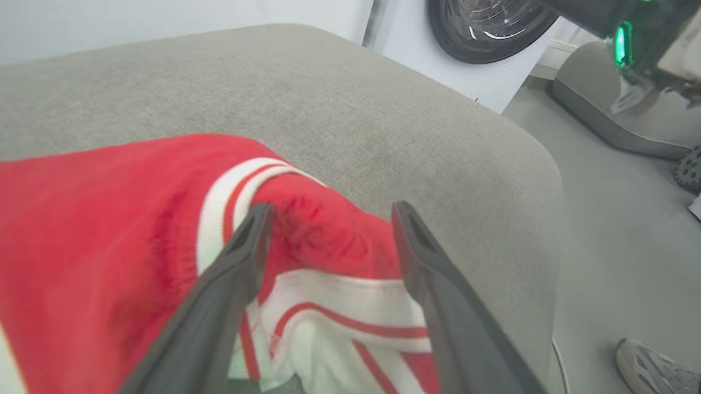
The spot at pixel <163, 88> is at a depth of 23.5 centimetres.
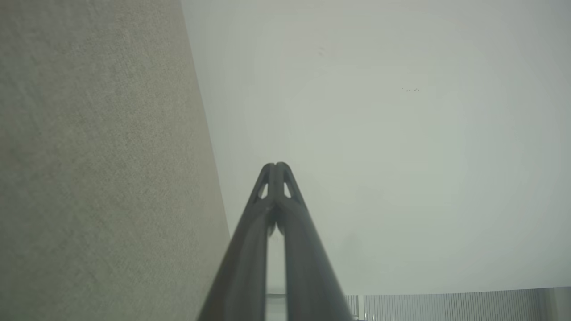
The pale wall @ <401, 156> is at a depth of 62.9 centimetres.
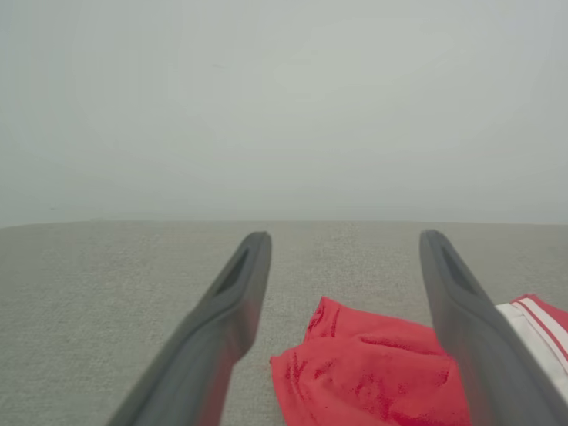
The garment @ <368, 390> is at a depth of 22.4 centimetres.
